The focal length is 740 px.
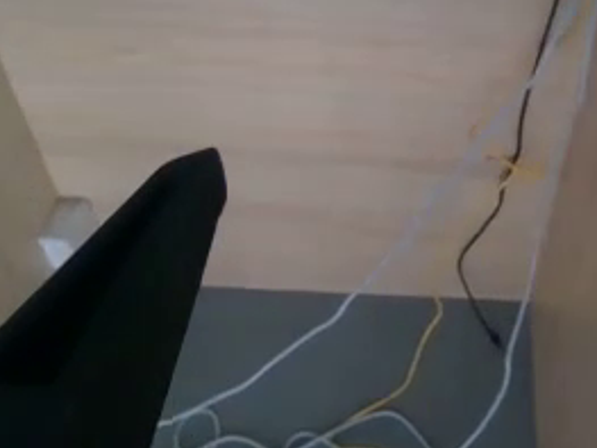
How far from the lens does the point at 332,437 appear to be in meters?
1.090

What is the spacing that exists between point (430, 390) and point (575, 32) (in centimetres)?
57.7

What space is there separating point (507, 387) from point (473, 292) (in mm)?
166

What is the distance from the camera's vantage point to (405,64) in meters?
0.888

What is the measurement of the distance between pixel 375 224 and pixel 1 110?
0.499m

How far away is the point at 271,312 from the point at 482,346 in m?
0.338

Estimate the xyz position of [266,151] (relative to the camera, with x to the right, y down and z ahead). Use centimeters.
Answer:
(-3.8, -9.6, 102.8)

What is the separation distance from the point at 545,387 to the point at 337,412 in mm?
308

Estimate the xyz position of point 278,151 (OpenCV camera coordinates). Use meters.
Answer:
(-0.023, -0.095, 1.025)

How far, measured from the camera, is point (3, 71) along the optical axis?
988 mm

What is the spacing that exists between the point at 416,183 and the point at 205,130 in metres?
0.289

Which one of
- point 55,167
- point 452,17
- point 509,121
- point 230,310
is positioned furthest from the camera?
point 230,310

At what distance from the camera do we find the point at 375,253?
3.787 feet

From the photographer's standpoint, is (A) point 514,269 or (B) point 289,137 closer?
(B) point 289,137

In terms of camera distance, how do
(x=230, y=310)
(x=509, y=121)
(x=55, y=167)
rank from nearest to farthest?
1. (x=509, y=121)
2. (x=55, y=167)
3. (x=230, y=310)

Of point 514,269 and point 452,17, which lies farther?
point 514,269

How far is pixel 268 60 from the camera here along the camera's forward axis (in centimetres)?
91.8

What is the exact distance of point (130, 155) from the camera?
1074 mm

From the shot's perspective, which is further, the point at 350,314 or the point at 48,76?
the point at 350,314

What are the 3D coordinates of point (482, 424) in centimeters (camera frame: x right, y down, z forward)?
(27.0, 29.7, 107.4)

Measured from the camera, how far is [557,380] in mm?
938

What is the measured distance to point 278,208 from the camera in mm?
1111

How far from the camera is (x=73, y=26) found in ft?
3.039
